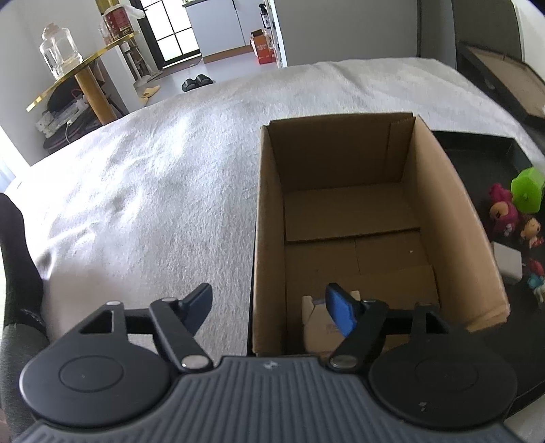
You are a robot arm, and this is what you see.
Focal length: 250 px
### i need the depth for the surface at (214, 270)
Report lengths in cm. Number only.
24.8

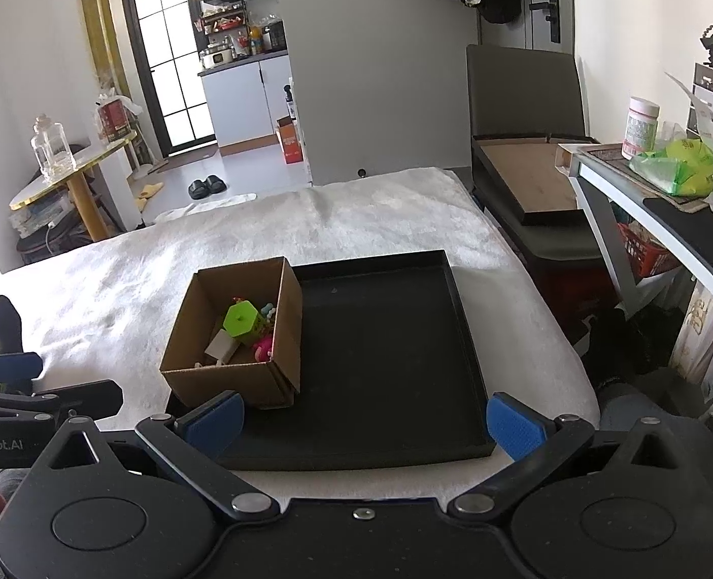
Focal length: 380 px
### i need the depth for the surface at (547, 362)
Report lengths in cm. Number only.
44.1

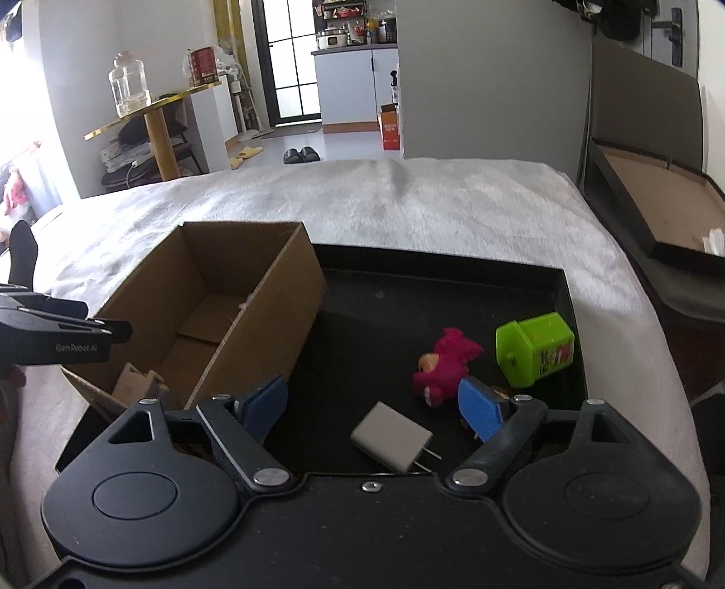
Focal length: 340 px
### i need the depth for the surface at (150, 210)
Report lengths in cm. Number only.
63.7

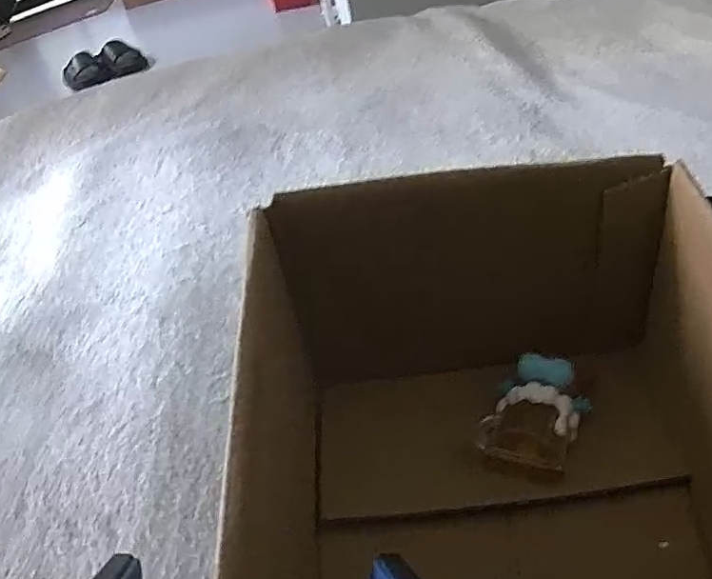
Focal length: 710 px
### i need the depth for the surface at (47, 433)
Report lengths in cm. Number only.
30.3

